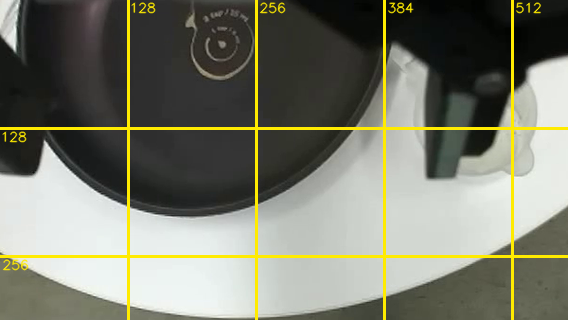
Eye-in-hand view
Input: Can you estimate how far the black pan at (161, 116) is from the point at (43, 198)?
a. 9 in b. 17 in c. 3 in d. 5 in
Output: d
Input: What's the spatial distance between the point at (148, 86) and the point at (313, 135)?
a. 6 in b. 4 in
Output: a
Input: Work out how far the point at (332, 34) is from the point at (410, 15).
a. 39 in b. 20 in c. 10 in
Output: b
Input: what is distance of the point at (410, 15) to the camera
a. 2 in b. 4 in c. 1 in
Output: b
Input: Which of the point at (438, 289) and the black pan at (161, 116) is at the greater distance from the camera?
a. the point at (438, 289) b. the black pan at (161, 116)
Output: a
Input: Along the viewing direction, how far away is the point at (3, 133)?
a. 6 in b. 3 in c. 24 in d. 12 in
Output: a
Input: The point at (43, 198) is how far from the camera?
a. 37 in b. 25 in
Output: b
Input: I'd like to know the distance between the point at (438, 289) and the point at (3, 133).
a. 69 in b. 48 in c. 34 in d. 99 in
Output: b
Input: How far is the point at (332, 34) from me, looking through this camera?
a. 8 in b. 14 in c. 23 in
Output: c
